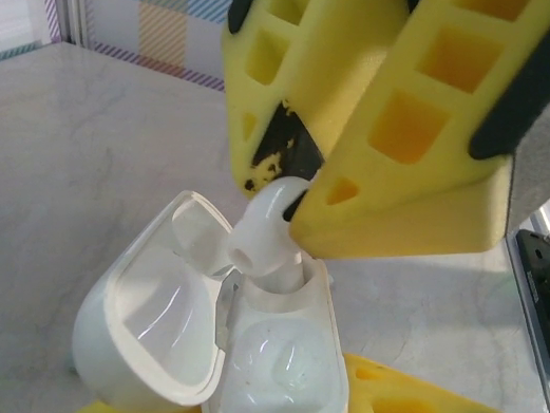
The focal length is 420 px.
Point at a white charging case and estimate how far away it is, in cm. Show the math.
Pixel: (271, 390)
Opposite edges: (103, 275), (346, 409)
Size in pixels = √((346 − 103)² + (409 − 275)²) = 277 px
Real size ≈ 3.8 cm
Depth = focal length × real size ÷ size in pixels = 420 × 3.8 ÷ 277 = 5.8 cm
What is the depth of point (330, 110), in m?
0.091
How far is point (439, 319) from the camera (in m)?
0.359
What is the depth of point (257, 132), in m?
0.085
